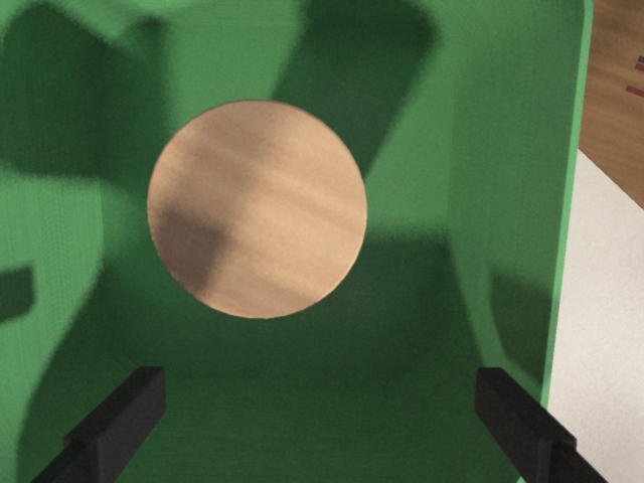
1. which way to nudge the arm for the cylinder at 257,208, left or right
Left
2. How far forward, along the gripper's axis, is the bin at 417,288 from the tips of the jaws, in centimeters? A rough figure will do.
7 cm
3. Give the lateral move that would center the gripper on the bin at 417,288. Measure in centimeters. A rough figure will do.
Right 5 cm
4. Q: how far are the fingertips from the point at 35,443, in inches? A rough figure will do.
4 in
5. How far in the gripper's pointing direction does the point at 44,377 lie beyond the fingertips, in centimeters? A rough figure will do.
3 cm
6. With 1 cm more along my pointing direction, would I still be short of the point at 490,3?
Yes
